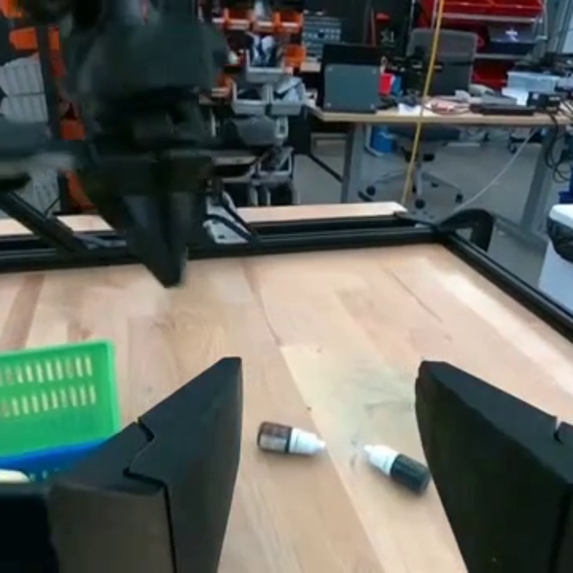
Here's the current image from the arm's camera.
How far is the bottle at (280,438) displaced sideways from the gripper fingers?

10 millimeters left

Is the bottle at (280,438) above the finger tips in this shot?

no

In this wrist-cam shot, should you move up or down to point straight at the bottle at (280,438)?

down

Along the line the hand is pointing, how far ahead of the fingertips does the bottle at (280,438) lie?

approx. 219 millimeters

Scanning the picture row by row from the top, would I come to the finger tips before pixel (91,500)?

yes

